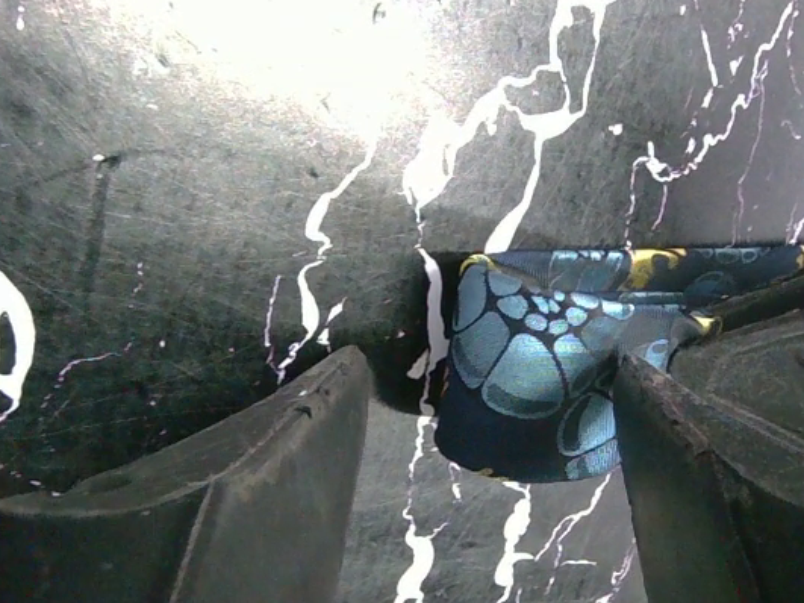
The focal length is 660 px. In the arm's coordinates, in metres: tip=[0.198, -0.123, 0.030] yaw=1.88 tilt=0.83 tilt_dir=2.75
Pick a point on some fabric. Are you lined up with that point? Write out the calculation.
Fabric: pixel (556, 311)
Where the gripper would land if it went straight down: (487, 365)
Gap right in the image ≈ 0.010 m
Gap up in the image ≈ 0.014 m
Image right, in the arm's axes = (cos(yaw), sin(yaw)) = (cos(1.88), sin(1.88)) = (-0.304, 0.953)
Image up, in the arm's axes = (-sin(yaw), cos(yaw)) = (-0.953, -0.304)
Move = gap right · image right + gap up · image up = 0.010 · (-0.304, 0.953) + 0.014 · (-0.953, -0.304) = (-0.016, 0.005) m
Goal = tip + move = (0.198, -0.123) + (-0.016, 0.005) = (0.182, -0.118) m
Length of the move = √((-0.016)² + 0.005²) = 0.017 m
Lined up (within 0.02 m)? 0.017 < 0.02, so yes
